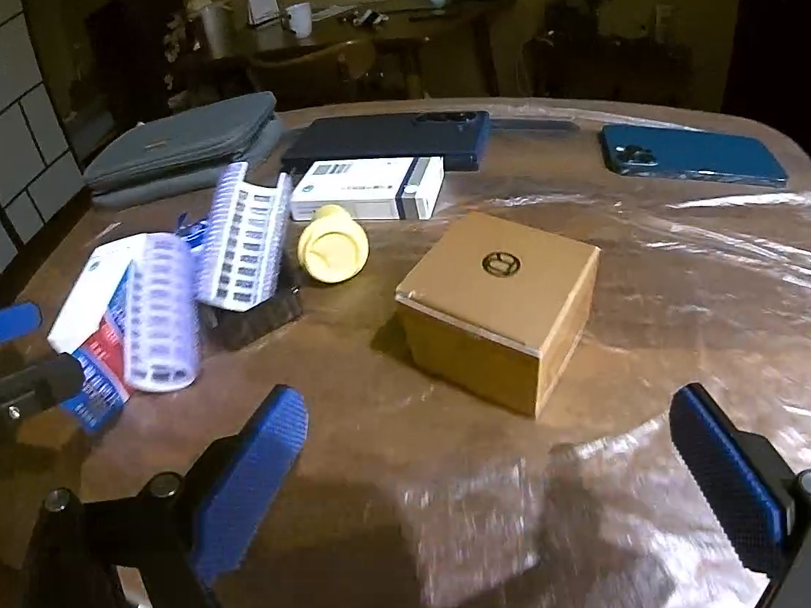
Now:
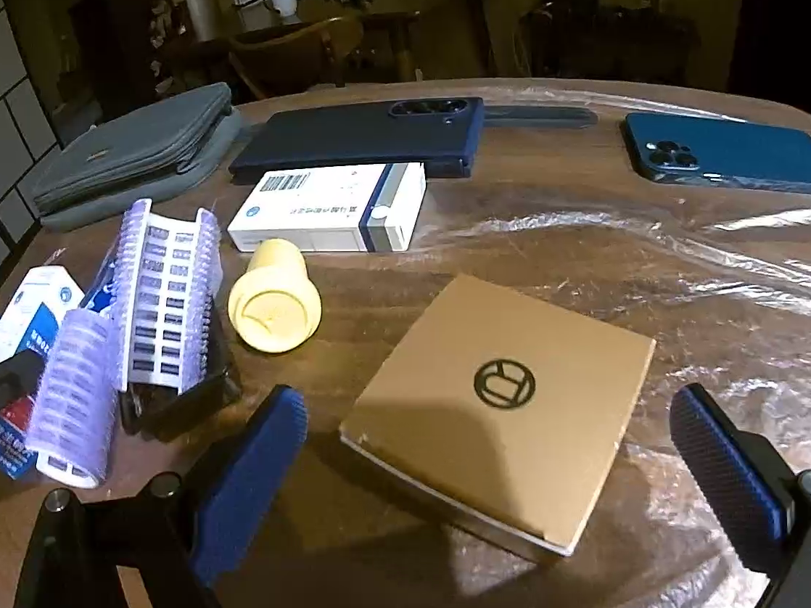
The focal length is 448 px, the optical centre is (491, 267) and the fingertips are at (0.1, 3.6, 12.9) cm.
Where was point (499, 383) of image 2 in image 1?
[497, 263]
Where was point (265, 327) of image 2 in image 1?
[325, 262]
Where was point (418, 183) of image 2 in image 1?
[438, 172]
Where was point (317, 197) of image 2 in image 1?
[361, 178]
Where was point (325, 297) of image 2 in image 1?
[369, 246]
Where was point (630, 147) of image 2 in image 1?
[604, 150]
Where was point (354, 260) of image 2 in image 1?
[389, 224]
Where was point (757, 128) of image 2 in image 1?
[712, 135]
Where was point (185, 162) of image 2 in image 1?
[240, 153]
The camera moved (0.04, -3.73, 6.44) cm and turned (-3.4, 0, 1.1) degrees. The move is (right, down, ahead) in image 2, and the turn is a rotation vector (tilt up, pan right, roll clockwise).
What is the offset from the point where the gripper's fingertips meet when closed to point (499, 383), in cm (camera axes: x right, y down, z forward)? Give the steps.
In image 1: (497, 263)
Lens distortion: small
Corrected for the turn = (497, 263) rotated by (3.4, 0, -1.1) degrees = (497, 236)
Disparity in y = 236 − 383 = -147 px
Pixels from centre = 236 − 267 = -31 px
Depth = (focal length × move down − pixels from centre × move ahead) / disparity = (448 × (-3.73) − (-31) × 6.44) / (-147) = (-1671.04 − (-199.64)) / (-147) = -1471.4 / (-147) = 10.0 cm
Right of the camera = (x − centre x) × depth / focal length = (499 − 491) × 10.0 / 448 = 0.2 cm
Down from the camera = (y − centre y) × depth / focal length = (383 − 267) × 10.0 / 448 = 2.6 cm
From the fingertips = (right, down, depth) − fingertips = (0.2, 2.6, 10.0) − (0.1, 3.6, 12.9) = (0.1, -1.0, -2.9) cm
Between the fingers? maybe
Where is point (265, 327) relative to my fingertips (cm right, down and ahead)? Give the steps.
In image 1: (325, 262)
Lens distortion: too large to triangulate
Depth ≈ 15.2 cm
Right of the camera ≈ -8.5 cm
Down from the camera ≈ 2.2 cm
From the fingertips = (right, down, depth) − fingertips = (-8.5, 2.2, 15.2) − (0.1, 3.6, 12.9) = (-8.6, -1.4, 2.3) cm
Between the fingers? no
